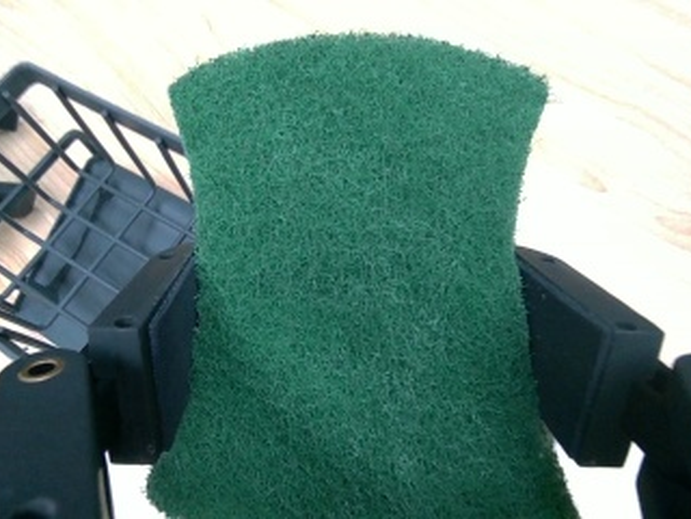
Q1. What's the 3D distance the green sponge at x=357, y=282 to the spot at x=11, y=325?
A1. 24.2 cm

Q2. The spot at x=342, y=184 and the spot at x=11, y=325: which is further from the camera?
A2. The spot at x=11, y=325

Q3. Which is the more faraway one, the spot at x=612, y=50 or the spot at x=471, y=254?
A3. The spot at x=612, y=50

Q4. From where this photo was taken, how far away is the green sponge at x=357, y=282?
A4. 8.0 cm

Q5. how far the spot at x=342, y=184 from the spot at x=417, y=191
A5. 1.3 cm

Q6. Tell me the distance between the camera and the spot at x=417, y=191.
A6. 8.1 cm

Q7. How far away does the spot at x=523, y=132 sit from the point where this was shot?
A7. 8.5 cm

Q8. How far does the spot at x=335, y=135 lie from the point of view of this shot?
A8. 8.0 cm

